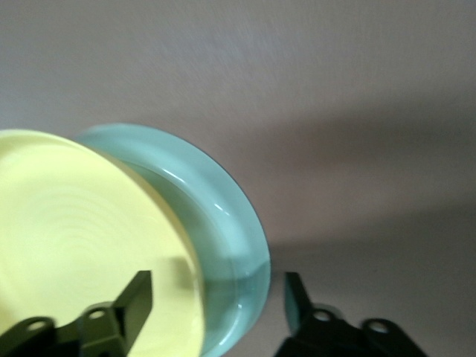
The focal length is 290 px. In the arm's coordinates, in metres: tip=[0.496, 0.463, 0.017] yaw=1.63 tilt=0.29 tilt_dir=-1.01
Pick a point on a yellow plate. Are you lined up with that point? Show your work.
Yellow plate: at (82, 224)
Where the gripper would land: (225, 275)
Offset right in the picture ≈ -0.094 m
Offset up in the picture ≈ 0.027 m
Picture right, in the arm's axes = (cos(yaw), sin(yaw)) = (cos(1.63), sin(1.63)) = (-0.059, 0.998)
Picture up, in the arm's axes = (-sin(yaw), cos(yaw)) = (-0.998, -0.059)
Move = offset right × picture right + offset up × picture up = -0.094 × (-0.059, 0.998) + 0.027 × (-0.998, -0.059) = (-0.021, -0.095) m
New position = tip + move = (0.496, 0.463) + (-0.021, -0.095) = (0.475, 0.368) m
Length of the move = √((-0.021)² + (-0.095)²) = 0.097 m
Lined up (within 0.02 m)? 0.097 ≥ 0.02, so no
